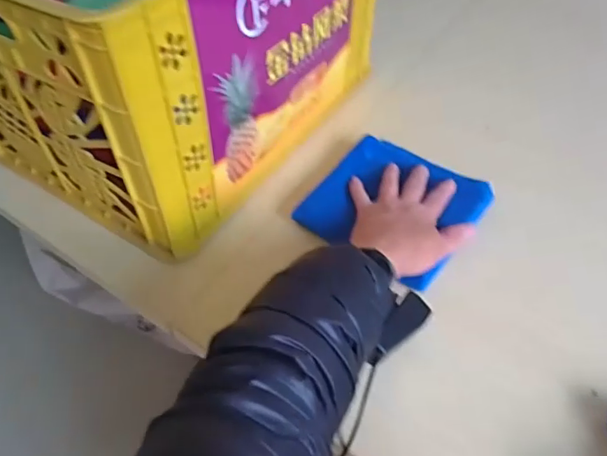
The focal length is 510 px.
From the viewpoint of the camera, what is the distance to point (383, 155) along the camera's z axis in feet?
2.051

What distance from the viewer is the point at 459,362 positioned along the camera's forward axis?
1.427 ft

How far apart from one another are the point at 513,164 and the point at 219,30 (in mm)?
446

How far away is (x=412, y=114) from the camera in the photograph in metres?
0.749

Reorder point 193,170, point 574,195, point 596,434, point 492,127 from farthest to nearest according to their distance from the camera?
point 492,127 → point 574,195 → point 193,170 → point 596,434

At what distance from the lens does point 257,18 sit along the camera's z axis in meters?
0.474

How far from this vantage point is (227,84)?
0.482 meters

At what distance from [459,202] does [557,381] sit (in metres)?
0.199

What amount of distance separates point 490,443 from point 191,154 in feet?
1.151

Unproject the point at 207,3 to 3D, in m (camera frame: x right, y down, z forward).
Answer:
(-0.082, -0.190, 0.412)

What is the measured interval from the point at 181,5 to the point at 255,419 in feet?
1.026

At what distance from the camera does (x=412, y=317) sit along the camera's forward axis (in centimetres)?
45.9

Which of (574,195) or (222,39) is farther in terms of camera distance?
(574,195)

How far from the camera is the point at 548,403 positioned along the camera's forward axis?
0.430m

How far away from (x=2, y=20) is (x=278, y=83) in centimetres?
29.2

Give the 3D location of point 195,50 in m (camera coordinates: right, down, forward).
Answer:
(-0.095, -0.155, 0.424)

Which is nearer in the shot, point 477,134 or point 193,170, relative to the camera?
point 193,170

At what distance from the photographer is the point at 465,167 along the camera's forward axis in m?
0.710

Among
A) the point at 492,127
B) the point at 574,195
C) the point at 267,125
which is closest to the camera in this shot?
the point at 267,125

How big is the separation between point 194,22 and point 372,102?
395 millimetres

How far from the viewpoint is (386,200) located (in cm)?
55.0

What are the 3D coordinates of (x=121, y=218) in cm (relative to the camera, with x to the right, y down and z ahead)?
(-21.3, -1.2, 57.3)

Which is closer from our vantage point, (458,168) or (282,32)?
(282,32)
